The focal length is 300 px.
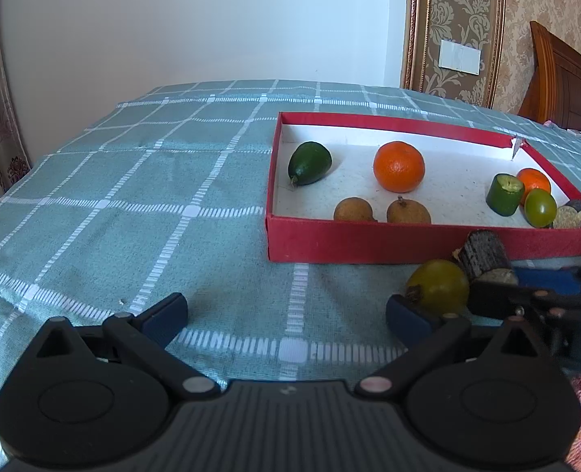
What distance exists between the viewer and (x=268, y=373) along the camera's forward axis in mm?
125

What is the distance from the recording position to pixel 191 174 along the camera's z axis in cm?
26.3

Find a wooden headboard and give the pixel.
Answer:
[572, 77]

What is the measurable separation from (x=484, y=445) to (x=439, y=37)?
3.115 ft

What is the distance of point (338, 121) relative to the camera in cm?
29.8

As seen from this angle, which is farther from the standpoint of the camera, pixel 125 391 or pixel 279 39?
pixel 279 39

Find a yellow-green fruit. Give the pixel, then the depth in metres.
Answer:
(438, 288), 0.131 metres

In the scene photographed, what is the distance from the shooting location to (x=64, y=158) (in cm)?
30.1

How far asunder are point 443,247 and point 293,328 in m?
0.099

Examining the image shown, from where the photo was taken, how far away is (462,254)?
0.507 ft

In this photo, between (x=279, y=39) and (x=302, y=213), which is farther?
(x=279, y=39)

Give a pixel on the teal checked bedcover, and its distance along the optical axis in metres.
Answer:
(134, 195), 0.235 metres

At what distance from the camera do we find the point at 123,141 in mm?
329

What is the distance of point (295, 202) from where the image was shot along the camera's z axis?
8.76 inches

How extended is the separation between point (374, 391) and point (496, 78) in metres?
1.129

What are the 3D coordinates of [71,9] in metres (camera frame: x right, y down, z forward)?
(-0.607, -0.618, 0.478)

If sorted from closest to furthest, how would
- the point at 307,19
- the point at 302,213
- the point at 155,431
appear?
the point at 155,431 → the point at 302,213 → the point at 307,19

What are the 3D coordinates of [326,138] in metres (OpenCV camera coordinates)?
(0.038, -0.102, 0.304)

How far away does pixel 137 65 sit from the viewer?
650mm

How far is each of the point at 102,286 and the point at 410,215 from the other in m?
0.195
